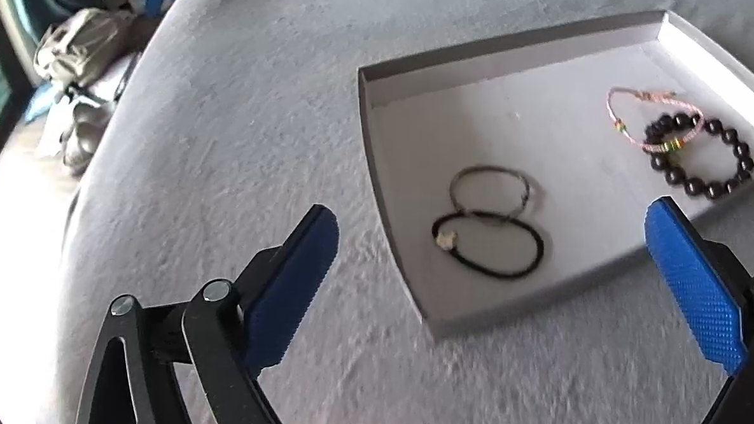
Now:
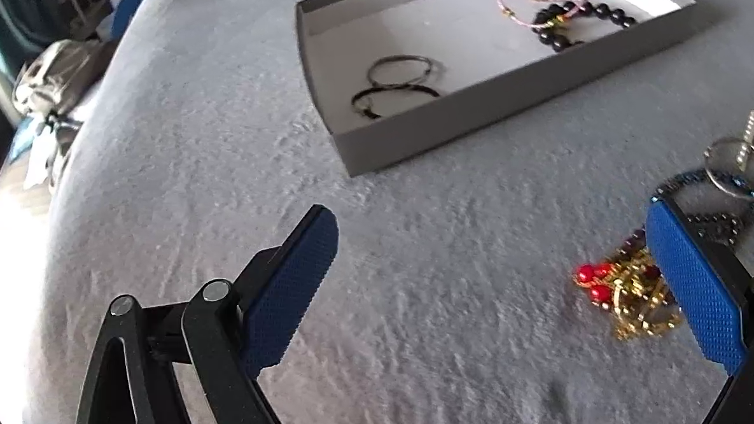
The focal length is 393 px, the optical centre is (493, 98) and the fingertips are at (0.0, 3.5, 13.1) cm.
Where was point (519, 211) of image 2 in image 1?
[623, 393]
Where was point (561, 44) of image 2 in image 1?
[676, 177]
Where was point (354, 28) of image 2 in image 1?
[426, 105]
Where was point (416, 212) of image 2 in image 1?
[512, 388]
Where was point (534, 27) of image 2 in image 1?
[647, 148]
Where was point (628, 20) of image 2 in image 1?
[742, 147]
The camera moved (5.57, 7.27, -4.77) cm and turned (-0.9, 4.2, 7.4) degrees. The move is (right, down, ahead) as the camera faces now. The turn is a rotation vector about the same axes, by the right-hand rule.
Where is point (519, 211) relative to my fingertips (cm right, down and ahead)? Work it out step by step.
Same point in image 1: (623, 393)
Lens distortion: too large to triangulate
Depth: about 19.6 cm
Right of the camera: about 1.3 cm
Down from the camera: about 5.8 cm
From the fingertips = (right, down, depth) - fingertips = (1.3, 5.8, 19.6) - (0.0, 3.5, 13.1) = (1.3, 2.3, 6.5) cm
Between the fingers? no
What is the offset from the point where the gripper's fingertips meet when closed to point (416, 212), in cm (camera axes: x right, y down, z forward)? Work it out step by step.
Same point in image 1: (512, 388)
Lens distortion: too large to triangulate
Depth: about 19.6 cm
Right of the camera: about -4.0 cm
Down from the camera: about 6.0 cm
From the fingertips = (right, down, depth) - fingertips = (-4.0, 6.0, 19.6) - (0.0, 3.5, 13.1) = (-4.0, 2.5, 6.5) cm
Between the fingers? no
